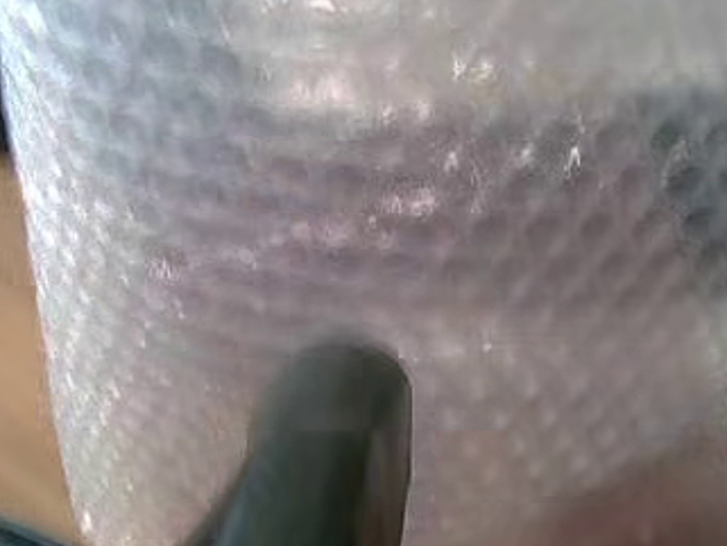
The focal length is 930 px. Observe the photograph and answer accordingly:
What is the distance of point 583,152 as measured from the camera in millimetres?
140

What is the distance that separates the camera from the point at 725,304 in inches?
6.59

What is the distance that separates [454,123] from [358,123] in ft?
0.04

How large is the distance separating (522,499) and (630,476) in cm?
2.5

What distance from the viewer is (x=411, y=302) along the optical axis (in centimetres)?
15.8

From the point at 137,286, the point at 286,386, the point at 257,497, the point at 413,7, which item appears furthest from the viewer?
the point at 137,286

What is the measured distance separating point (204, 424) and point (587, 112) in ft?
0.34

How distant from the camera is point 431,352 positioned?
0.17 m

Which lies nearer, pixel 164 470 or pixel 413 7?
pixel 413 7

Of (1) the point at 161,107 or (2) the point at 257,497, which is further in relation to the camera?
(1) the point at 161,107

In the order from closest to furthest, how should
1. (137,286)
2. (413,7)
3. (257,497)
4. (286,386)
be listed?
1. (257,497)
2. (286,386)
3. (413,7)
4. (137,286)

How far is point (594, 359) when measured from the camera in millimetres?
168

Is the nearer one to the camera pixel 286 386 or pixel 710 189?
pixel 286 386

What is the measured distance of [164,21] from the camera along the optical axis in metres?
0.14

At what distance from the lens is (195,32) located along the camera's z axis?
0.443ft

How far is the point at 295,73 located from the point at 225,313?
0.168ft

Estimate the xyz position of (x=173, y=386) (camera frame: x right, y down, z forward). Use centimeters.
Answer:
(-3.7, 2.3, 19.1)

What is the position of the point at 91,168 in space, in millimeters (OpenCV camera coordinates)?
(-44, -17, 164)

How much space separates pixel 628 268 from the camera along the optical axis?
0.16 meters

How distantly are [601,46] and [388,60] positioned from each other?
30 millimetres

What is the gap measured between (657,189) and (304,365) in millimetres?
78

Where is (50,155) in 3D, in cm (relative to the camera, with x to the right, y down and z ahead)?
(-5.4, -2.0, 17.5)

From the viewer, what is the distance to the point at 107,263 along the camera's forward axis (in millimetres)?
179
